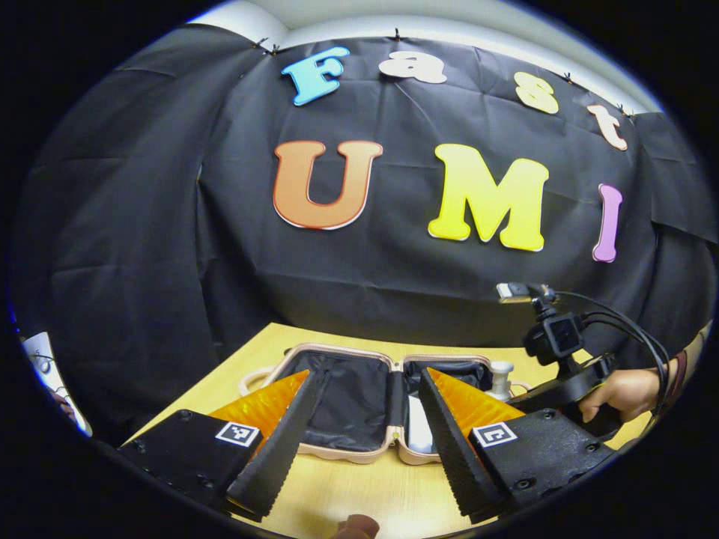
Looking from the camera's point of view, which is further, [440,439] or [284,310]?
[284,310]

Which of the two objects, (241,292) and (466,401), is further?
(241,292)

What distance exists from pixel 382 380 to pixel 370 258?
0.322 m

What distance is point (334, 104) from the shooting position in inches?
20.30

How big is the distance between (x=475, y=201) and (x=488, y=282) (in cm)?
23.5

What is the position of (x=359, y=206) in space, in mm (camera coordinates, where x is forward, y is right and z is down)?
(557, 0, -174)

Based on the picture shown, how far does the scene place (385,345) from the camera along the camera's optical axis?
59.5 centimetres

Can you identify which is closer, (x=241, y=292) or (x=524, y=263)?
(x=524, y=263)

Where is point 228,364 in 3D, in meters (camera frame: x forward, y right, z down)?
(0.422, -0.290, 0.231)

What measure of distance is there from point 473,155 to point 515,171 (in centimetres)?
12.6

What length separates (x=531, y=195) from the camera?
0.481 meters

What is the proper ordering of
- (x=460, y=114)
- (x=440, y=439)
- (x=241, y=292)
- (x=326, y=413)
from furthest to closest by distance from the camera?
1. (x=241, y=292)
2. (x=460, y=114)
3. (x=326, y=413)
4. (x=440, y=439)

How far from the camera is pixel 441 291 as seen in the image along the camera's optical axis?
22.19 inches

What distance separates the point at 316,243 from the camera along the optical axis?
58.7 centimetres

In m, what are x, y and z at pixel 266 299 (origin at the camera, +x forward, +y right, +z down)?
(0.640, -0.269, 0.098)

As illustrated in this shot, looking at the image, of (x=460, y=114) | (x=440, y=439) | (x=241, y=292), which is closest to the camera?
(x=440, y=439)

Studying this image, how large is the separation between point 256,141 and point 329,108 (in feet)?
0.751

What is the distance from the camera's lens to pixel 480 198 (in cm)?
50.9

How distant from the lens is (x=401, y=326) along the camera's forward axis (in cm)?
59.9

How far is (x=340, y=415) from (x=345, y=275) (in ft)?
1.240

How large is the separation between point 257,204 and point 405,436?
25.94 inches

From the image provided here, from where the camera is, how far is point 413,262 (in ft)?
1.849

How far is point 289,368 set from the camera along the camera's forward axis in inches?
15.43
